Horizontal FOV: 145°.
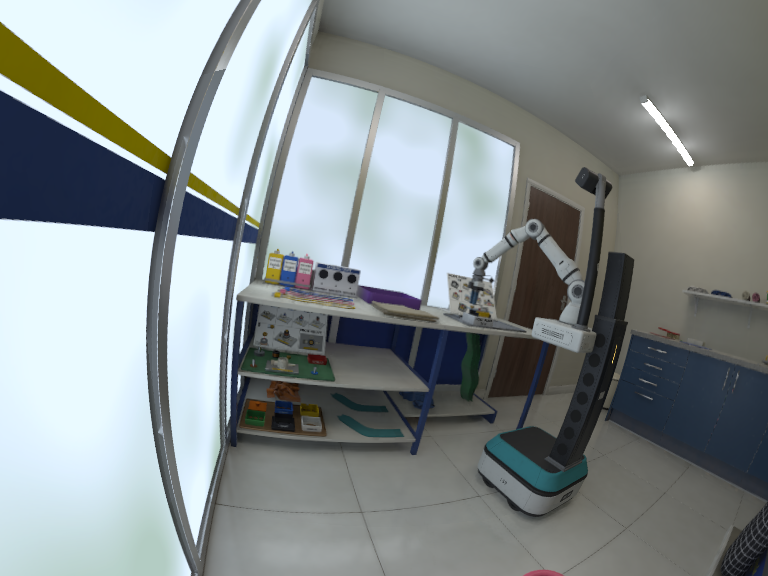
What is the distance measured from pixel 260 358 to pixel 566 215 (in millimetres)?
2931

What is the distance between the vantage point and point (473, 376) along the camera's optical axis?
214.0 centimetres

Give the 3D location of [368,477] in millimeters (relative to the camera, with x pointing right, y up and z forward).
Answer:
(-75, -922, 1281)

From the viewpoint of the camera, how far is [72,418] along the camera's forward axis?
192mm

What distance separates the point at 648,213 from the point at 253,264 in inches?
154.68

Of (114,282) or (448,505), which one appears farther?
(448,505)

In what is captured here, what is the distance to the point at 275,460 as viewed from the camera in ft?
4.097

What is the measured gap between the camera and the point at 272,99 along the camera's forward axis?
3.373 feet

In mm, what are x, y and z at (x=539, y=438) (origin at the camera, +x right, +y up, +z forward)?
(842, -815, 1359)

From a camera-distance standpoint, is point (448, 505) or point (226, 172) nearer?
point (226, 172)

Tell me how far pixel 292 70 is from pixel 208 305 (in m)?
1.293

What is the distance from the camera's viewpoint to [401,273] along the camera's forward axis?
2.159m

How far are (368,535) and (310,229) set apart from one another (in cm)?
174.8

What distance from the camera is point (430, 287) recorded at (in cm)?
220.5

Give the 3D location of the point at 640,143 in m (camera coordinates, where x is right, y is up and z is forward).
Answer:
(2.552, 1.438, 2.015)

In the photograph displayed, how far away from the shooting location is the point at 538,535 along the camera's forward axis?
2.971ft

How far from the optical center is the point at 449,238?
223.3cm

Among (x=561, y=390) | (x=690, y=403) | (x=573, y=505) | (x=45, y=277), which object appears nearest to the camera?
(x=45, y=277)

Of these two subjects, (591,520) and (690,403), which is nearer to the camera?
(591,520)

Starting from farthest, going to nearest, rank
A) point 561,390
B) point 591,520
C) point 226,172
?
point 561,390 → point 591,520 → point 226,172

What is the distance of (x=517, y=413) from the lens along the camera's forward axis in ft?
7.529

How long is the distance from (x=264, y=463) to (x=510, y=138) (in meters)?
2.907

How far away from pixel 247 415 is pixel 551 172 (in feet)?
10.314
